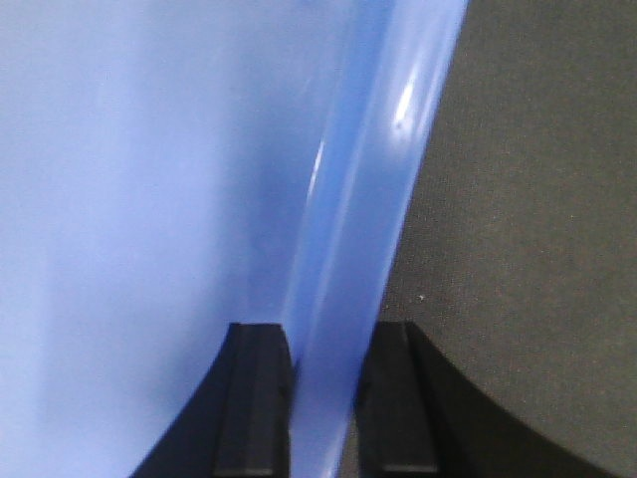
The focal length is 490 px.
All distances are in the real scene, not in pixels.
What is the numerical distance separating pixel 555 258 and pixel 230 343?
23.3 cm

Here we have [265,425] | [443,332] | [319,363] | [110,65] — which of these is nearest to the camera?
[265,425]

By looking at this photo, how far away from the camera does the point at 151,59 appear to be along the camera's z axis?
0.14 metres

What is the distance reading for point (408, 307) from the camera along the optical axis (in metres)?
0.23

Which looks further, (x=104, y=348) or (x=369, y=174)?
(x=104, y=348)

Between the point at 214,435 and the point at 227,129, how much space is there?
0.294 feet

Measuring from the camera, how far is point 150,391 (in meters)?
0.16

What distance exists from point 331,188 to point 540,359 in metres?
0.20

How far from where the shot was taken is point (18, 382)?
0.15 meters

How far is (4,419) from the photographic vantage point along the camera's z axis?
0.15 m

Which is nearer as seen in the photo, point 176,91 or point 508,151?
point 176,91

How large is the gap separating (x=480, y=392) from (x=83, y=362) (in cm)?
12.2

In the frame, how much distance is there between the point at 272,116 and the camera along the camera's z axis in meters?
0.14

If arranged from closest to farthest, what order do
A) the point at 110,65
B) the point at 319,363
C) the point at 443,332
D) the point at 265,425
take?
the point at 265,425
the point at 319,363
the point at 110,65
the point at 443,332

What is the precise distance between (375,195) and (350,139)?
24mm

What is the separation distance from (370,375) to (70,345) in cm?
10.3

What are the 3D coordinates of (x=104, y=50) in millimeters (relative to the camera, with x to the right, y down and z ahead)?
(-59, -47, 136)

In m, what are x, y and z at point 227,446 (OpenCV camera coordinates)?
(-0.013, 0.033, 0.073)

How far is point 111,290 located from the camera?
14.7 cm

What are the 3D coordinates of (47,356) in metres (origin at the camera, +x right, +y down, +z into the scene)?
(-0.082, 0.040, 0.150)

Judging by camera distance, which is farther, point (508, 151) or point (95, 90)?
point (508, 151)

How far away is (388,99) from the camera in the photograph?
106 millimetres

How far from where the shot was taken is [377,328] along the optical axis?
104mm
